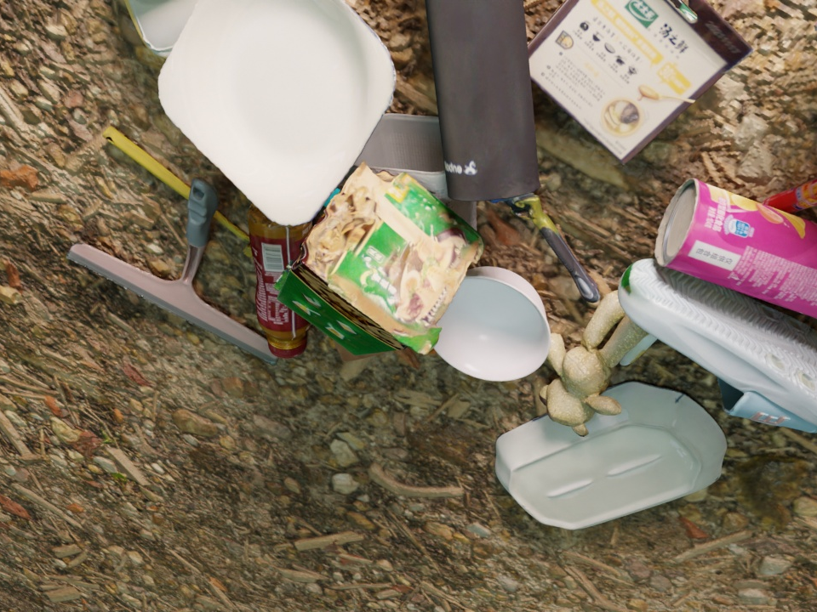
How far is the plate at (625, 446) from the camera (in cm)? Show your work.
Edges: (507, 491), (713, 418)
Physical span across the line of sight ≈ 23.2 cm
Span in the image = √((713 - 507)² + (491 - 418)²) = 219 px
Focal length ≈ 780 px
Distance from the camera = focal length × physical span / span in the image = 780 × 23.2 / 219 = 82.6 cm
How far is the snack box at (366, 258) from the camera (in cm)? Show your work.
Edges: (430, 193), (338, 342)
Physical span across the line of sight ≈ 13.3 cm
Span in the image = √((430 - 338)² + (342 - 193)²) = 175 px
Distance from the camera = focal length × physical span / span in the image = 780 × 13.3 / 175 = 59.3 cm
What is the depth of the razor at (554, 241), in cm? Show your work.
Edges: (505, 198), (600, 299)
Physical span across the line of sight ≈ 12.0 cm
Span in the image = √((600 - 505)² + (299 - 198)²) = 139 px
Distance from the camera = focal length × physical span / span in the image = 780 × 12.0 / 139 = 67.3 cm
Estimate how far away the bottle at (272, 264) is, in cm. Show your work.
Edges: (279, 224), (279, 357)
Physical span across the line of sight ≈ 13.1 cm
Span in the image = 357 - 224 = 133 px
Distance from the camera = focal length × physical span / span in the image = 780 × 13.1 / 133 = 76.8 cm
